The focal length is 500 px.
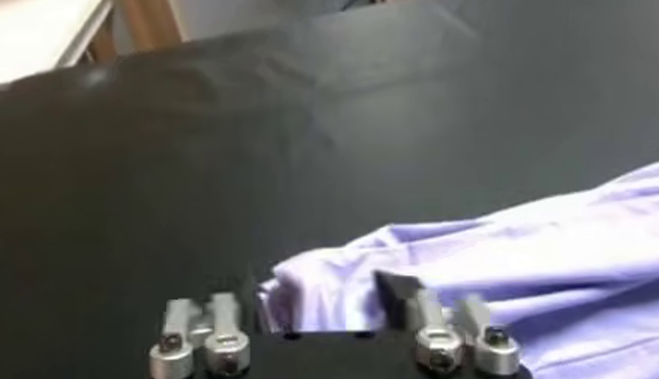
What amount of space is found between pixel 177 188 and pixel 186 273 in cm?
9.0

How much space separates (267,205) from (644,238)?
220 millimetres

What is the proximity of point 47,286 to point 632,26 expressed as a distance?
0.530 m

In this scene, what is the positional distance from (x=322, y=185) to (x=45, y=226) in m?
0.208

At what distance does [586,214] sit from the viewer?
260 mm

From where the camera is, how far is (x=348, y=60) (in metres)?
0.491

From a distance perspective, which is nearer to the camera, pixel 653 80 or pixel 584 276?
pixel 584 276

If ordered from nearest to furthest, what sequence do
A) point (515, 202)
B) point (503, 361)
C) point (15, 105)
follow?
point (503, 361)
point (515, 202)
point (15, 105)

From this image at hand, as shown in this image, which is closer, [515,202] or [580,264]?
[580,264]

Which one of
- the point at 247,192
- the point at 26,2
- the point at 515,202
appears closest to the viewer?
the point at 515,202

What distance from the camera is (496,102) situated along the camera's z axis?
399 mm

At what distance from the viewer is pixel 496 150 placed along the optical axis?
35.3 cm

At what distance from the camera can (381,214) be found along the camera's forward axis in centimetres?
32.0

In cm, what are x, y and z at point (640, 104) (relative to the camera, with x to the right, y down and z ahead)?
(22.6, -6.3, 37.2)

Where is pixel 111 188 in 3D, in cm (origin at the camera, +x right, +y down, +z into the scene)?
(-17.3, -0.1, 38.0)

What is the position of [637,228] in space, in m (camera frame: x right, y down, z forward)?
(0.162, 0.020, 0.271)

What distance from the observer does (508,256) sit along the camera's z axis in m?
0.264

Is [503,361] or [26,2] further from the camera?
[26,2]

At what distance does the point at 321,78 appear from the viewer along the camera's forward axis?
0.469m

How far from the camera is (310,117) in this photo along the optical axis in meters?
0.420

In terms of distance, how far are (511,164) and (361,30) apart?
268 mm

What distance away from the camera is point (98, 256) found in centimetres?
32.2

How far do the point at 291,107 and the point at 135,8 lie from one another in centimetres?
78.9
